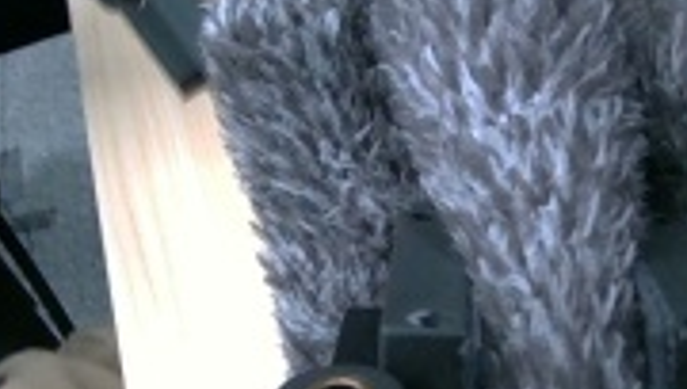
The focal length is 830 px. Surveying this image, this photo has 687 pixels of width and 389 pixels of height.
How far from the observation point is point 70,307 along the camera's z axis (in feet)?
4.134

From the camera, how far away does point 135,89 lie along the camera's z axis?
335 millimetres

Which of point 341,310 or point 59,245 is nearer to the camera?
point 341,310

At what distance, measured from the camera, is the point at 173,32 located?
0.157 meters

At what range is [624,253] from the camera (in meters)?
0.079

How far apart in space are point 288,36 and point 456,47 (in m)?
0.020

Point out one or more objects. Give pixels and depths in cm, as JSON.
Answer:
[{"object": "grey fuzzy cloth", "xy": [540, 184], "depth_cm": 8.0}]

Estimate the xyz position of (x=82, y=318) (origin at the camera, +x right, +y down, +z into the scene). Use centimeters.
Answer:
(-36.7, 17.7, 123.8)

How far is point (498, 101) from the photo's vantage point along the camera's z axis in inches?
3.22

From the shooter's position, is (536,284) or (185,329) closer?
(536,284)

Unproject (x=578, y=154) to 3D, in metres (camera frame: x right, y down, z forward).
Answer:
(0.023, -0.004, 0.080)

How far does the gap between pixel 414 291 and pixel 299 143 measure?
25 millimetres

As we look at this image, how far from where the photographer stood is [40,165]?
149.5 centimetres

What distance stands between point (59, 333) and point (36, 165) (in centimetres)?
101.4

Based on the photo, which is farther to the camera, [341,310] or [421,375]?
[341,310]

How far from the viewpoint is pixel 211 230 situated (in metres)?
0.271

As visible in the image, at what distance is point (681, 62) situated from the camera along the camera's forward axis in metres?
0.089
